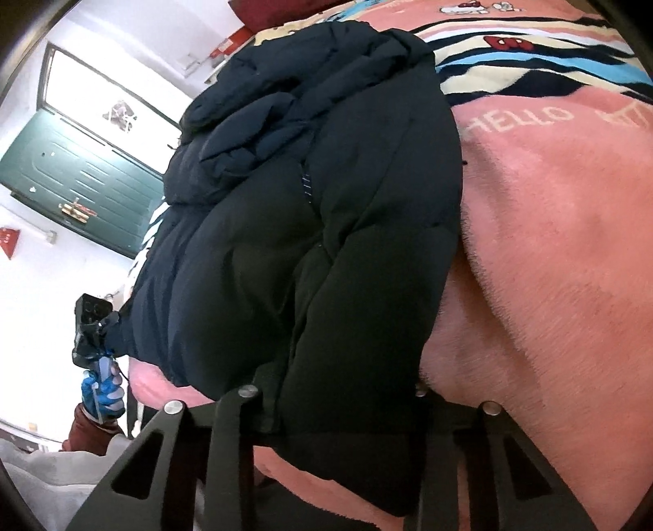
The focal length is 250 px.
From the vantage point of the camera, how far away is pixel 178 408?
6.2 cm

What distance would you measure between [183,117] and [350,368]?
363mm

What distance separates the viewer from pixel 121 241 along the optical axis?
1.455 metres

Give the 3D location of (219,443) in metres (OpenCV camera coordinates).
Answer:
(-0.029, 0.043, 0.051)

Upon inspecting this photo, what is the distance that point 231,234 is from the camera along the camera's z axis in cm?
16.4

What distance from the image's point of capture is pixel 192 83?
1010 mm

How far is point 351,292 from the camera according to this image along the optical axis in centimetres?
8.8

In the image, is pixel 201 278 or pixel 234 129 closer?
pixel 201 278

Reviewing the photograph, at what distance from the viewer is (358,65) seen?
0.183 metres

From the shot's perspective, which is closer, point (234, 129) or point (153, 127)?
point (234, 129)

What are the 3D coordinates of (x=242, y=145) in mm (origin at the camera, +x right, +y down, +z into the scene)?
(-79, -118, 191)

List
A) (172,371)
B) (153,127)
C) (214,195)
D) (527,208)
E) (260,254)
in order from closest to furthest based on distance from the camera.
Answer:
(527,208) < (260,254) < (172,371) < (214,195) < (153,127)

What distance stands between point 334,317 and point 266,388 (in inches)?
1.43

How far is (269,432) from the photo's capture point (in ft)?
0.212

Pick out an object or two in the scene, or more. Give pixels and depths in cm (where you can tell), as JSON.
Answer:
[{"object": "pink blanket", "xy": [551, 266]}, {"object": "jacket", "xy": [327, 212], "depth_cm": 12.8}, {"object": "green door", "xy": [82, 179]}]

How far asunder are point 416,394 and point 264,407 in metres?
0.052

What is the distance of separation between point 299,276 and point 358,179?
0.185ft

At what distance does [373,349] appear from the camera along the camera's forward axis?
78 millimetres
